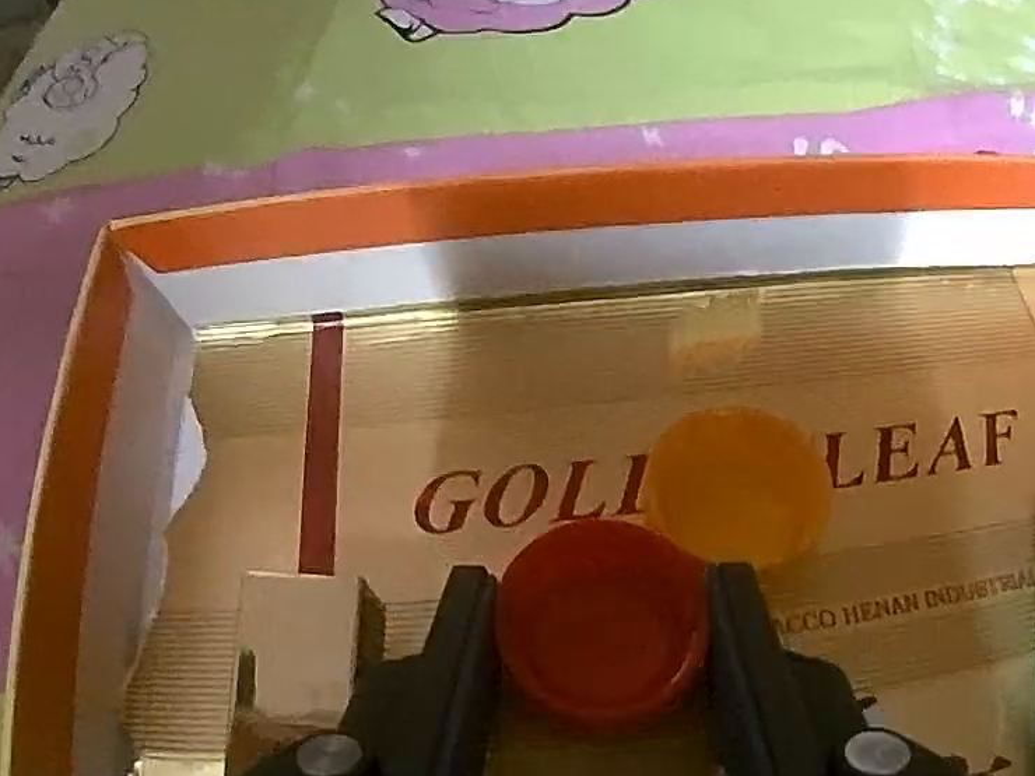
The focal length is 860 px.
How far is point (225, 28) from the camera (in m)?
0.229
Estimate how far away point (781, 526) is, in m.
0.131
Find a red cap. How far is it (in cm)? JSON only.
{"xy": [603, 613], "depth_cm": 11.7}
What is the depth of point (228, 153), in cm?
19.5
